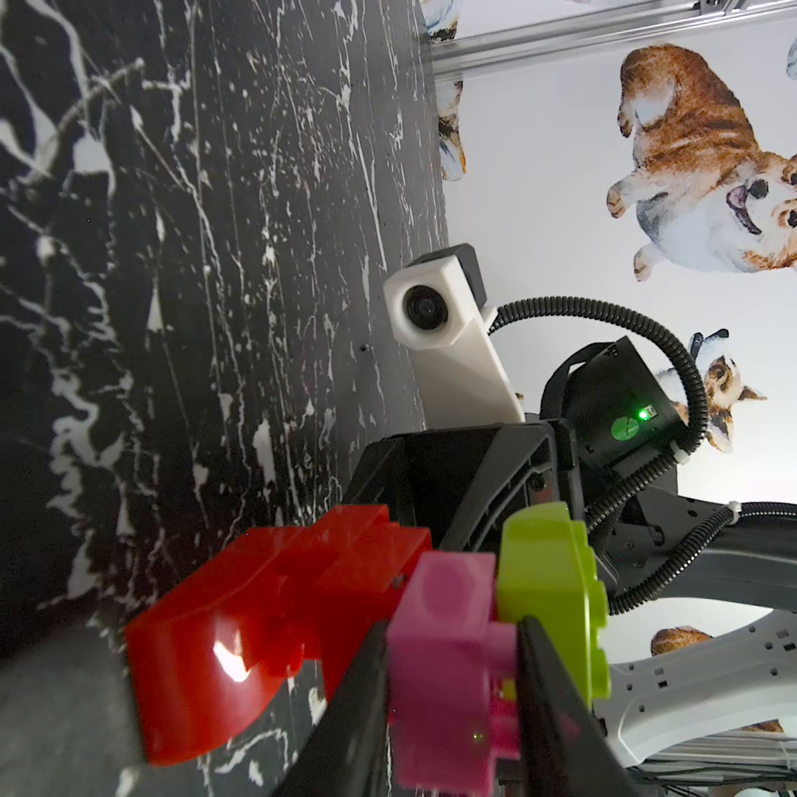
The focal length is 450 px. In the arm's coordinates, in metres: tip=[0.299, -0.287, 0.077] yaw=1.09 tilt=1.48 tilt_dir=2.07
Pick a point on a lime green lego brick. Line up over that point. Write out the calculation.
Lime green lego brick: at (546, 574)
Where the gripper would land: (242, 643)
Error right in the image ≈ -0.005 m, ignoring height (the point only appears right of the landing spot because of the viewpoint)
Error up in the image ≈ 0.011 m
Image right, in the arm's axes = (cos(yaw), sin(yaw)) = (cos(1.09), sin(1.09)) = (0.462, 0.887)
Image up, in the arm's axes = (-sin(yaw), cos(yaw)) = (-0.887, 0.462)
Move = error right × image right + error up × image up = -0.005 × (0.462, 0.887) + 0.011 × (-0.887, 0.462) = (-0.012, 0.001) m
New position = tip + move = (0.299, -0.287) + (-0.012, 0.001) = (0.287, -0.286) m
Length of the move = √((-0.012)² + 0.001²) = 0.012 m
Lined up to begin with (within 0.02 m)? 0.012 < 0.02, so yes
